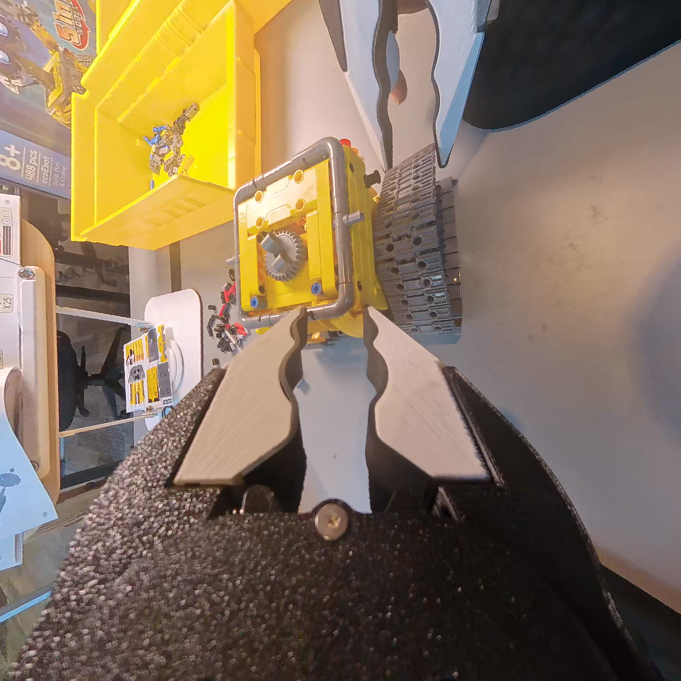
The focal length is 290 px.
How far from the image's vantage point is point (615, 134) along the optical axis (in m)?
0.17

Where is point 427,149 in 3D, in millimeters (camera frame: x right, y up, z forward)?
(56, 124, 185)

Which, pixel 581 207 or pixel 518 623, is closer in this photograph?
pixel 518 623

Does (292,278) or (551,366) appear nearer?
(292,278)

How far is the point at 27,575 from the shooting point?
3.23 m

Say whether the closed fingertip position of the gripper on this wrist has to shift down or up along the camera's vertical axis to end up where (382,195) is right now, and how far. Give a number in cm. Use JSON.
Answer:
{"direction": "up", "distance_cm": 7.9}

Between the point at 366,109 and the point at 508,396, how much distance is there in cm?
21.9

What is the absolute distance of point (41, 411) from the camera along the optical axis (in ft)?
0.92

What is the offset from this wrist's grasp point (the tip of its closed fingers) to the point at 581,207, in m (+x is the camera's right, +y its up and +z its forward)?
(0.153, 0.070, 0.029)

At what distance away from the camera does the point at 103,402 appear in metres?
2.25

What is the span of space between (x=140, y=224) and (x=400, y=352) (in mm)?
405

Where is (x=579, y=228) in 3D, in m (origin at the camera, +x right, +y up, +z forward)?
(0.152, 0.071, 0.182)

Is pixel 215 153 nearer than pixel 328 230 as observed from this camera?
No

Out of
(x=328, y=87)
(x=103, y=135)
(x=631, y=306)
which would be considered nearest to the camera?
(x=631, y=306)

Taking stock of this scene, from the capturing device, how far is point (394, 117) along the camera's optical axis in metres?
0.25

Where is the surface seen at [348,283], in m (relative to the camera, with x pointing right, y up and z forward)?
(0.004, 0.028, 0.142)

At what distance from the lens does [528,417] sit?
0.643ft

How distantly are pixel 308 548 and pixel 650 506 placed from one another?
0.734ft

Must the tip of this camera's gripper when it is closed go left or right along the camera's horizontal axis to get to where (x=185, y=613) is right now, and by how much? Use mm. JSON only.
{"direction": "left", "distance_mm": 23}

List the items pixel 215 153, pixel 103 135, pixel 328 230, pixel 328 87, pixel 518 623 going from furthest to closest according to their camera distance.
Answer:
1. pixel 103 135
2. pixel 215 153
3. pixel 328 87
4. pixel 328 230
5. pixel 518 623

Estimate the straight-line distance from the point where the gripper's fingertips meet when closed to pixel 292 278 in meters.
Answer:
0.04

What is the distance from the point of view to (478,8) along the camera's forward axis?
0.14 metres

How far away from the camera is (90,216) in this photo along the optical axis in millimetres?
419

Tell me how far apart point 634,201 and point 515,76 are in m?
0.11

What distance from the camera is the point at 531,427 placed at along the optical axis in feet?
0.64

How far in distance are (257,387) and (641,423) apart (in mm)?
218

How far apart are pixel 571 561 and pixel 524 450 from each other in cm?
2.3
